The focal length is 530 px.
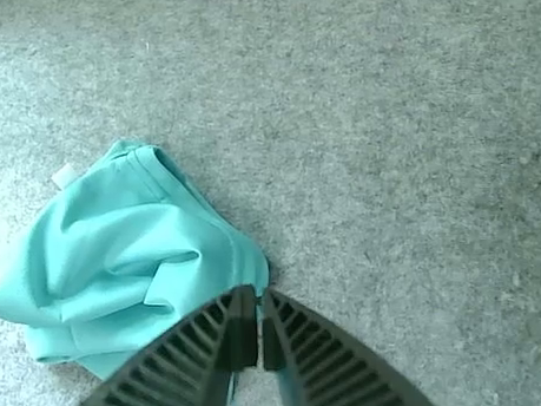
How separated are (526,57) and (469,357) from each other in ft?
0.65

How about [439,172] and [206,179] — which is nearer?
[439,172]

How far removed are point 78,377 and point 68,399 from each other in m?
0.01

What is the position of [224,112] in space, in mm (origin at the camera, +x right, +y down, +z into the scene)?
(-34, -67, 397)

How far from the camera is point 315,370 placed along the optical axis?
0.333 ft

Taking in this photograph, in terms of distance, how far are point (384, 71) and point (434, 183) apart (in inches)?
3.54

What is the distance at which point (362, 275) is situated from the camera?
0.34m

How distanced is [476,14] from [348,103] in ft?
0.35

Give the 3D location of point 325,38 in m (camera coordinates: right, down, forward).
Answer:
(0.041, -0.121, 0.394)

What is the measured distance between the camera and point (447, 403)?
0.30m

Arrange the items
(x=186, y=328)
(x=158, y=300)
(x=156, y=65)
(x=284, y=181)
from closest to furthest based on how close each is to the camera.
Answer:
(x=186, y=328) < (x=158, y=300) < (x=284, y=181) < (x=156, y=65)

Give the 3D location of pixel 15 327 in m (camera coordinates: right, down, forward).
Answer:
(-0.183, 0.089, 0.388)

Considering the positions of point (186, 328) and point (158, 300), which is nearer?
point (186, 328)

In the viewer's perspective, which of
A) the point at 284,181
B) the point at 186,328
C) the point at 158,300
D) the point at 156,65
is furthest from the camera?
the point at 156,65

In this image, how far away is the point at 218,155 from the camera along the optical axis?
0.39 m

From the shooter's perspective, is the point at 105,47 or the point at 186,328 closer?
the point at 186,328

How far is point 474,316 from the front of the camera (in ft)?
1.02

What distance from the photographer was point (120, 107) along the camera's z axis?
0.42 meters

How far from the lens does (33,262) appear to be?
1.018 ft

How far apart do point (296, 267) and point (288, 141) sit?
9.1 cm

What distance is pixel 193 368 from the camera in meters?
0.10

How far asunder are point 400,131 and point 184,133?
0.16m

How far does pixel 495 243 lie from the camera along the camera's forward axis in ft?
1.05
